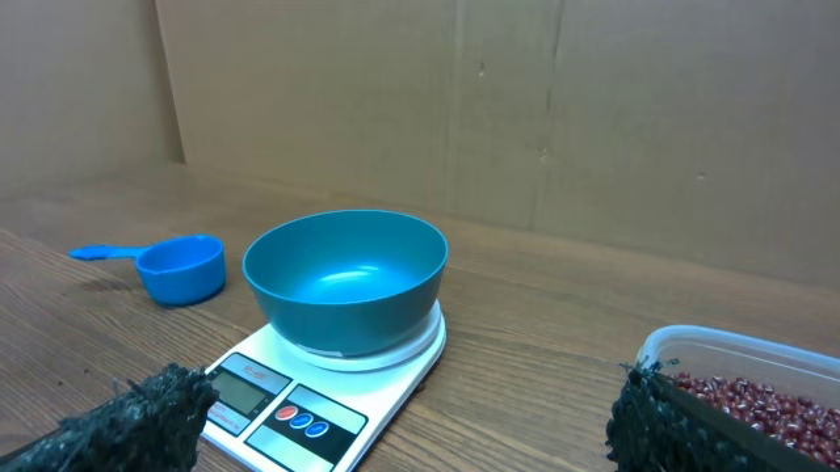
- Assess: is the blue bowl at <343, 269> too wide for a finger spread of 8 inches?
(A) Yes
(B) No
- B
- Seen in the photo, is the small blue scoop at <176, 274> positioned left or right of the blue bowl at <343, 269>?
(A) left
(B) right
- A
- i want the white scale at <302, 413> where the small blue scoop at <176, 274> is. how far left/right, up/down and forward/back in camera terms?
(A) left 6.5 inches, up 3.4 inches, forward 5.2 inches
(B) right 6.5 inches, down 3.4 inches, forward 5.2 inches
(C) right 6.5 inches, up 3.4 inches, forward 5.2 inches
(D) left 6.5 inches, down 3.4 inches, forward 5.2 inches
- A
